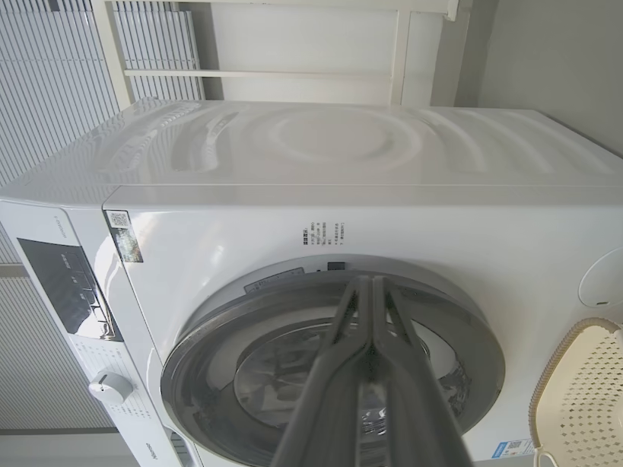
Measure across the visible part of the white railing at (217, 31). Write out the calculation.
Real size ≈ 83.7 cm
Edge pixels: (97, 31), (408, 31)
Size in pixels = 408 − 97 = 311 px
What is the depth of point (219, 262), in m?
0.44
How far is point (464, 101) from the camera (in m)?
1.14
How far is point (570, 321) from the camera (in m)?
0.54
